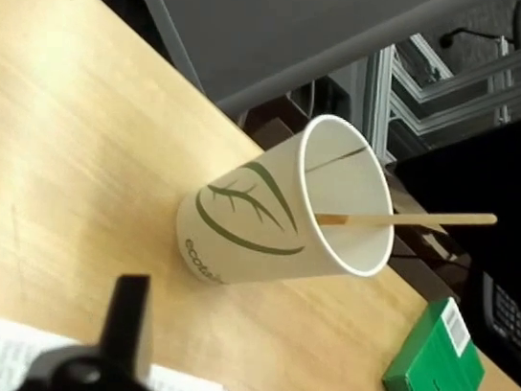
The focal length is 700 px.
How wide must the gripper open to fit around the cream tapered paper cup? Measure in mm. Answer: A grasp on the cream tapered paper cup requires a jaw opening of about 74mm.
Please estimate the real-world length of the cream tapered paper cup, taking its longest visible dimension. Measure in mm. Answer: The true length of the cream tapered paper cup, not its pixel size, is 124mm.
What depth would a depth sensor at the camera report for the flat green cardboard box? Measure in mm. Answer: The range from the camera to the flat green cardboard box is 567mm.
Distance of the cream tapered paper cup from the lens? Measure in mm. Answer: From where the picture was taken, the cream tapered paper cup is about 381mm away.
